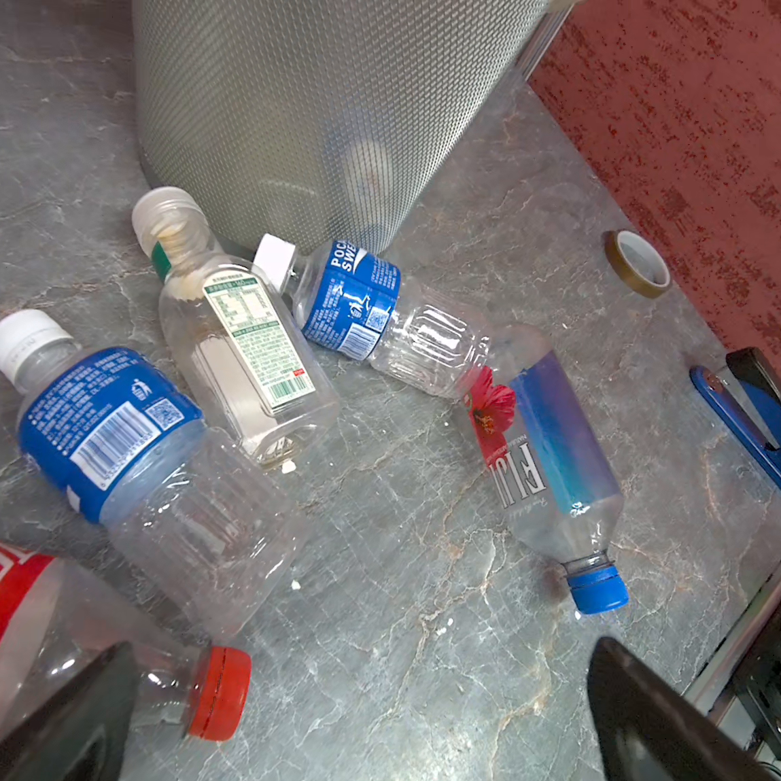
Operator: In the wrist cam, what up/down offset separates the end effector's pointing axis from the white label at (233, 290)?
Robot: Should be 3.0 cm up.
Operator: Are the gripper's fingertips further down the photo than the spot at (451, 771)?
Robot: No.
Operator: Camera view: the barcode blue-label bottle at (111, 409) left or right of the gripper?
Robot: It's left for the barcode blue-label bottle at (111, 409).
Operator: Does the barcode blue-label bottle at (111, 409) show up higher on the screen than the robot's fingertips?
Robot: Yes.
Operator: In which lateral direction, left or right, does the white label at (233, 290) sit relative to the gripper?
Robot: That's left.
